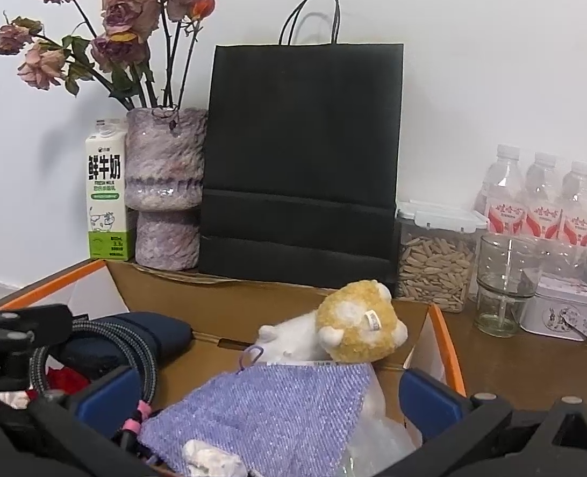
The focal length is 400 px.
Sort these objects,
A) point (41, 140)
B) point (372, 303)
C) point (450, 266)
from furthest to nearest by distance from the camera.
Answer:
1. point (41, 140)
2. point (450, 266)
3. point (372, 303)

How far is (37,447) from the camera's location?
0.066 metres

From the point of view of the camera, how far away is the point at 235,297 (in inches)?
14.38

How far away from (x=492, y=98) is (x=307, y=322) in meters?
0.448

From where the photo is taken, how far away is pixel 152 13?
425mm

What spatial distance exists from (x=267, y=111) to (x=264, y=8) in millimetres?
220

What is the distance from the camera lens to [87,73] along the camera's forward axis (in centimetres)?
49.9

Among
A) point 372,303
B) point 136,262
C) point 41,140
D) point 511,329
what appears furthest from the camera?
point 41,140

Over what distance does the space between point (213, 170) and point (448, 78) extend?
0.365 m

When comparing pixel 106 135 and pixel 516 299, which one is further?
pixel 106 135

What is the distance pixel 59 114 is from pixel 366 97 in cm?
62.9

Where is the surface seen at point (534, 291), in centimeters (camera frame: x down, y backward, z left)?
(5.9, -43.1, -30.2)

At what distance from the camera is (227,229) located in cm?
53.5

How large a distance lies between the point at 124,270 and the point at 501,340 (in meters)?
0.432

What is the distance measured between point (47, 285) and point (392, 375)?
320mm

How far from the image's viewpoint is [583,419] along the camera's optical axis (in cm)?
6.8

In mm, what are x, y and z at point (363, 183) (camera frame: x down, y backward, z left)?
(-67, -476, -84)

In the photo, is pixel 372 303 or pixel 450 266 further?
pixel 450 266

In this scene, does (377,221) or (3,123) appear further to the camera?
(3,123)

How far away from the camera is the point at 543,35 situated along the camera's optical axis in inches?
18.44

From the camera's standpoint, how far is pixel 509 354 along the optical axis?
1.262 feet

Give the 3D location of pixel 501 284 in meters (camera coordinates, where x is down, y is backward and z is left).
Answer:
(0.051, -0.444, -0.257)

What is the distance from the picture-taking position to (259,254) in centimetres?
52.9
